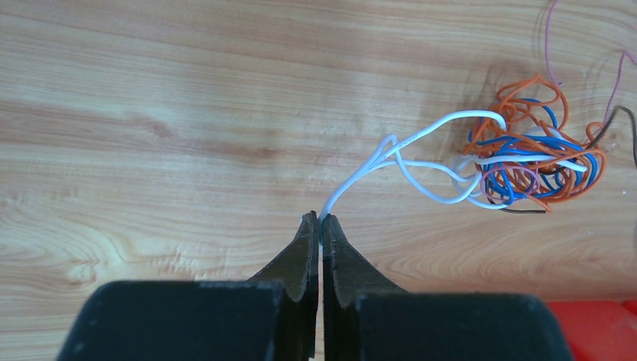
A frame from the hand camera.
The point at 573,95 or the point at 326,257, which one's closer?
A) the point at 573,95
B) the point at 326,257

B

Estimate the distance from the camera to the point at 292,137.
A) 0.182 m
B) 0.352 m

A

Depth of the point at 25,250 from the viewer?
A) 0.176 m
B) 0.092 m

A

